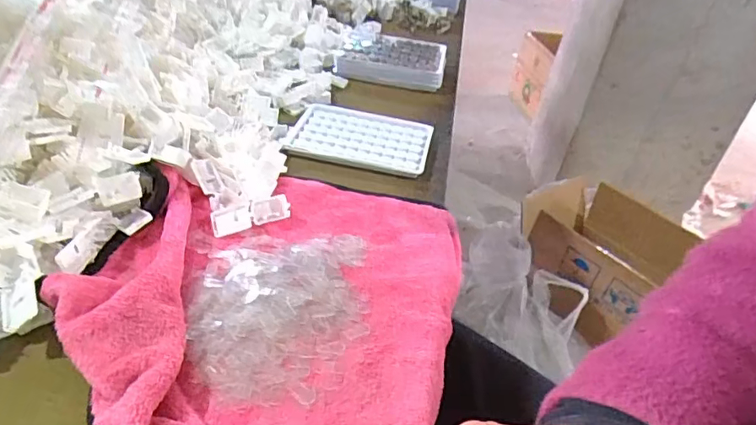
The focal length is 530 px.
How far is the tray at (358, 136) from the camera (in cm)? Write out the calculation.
Opposite edges: (290, 127), (428, 155)
True span ≈ 13.6 cm
Apparent span = √((428 − 290)² + (155 − 127)²) = 141 px
Distance from the camera = focal length × true span ÷ apparent span = 530 × 13.6 ÷ 141 = 51.1 cm
